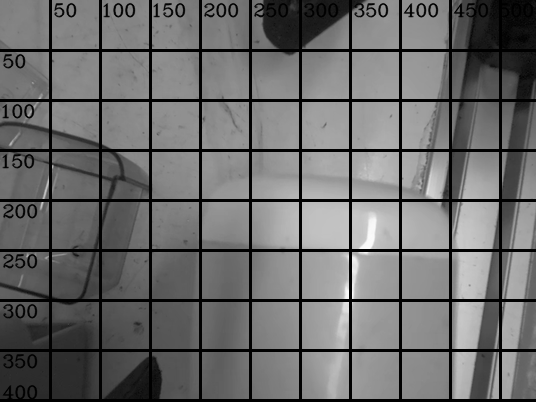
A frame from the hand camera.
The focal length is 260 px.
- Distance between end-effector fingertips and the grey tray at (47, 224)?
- 4.5 inches
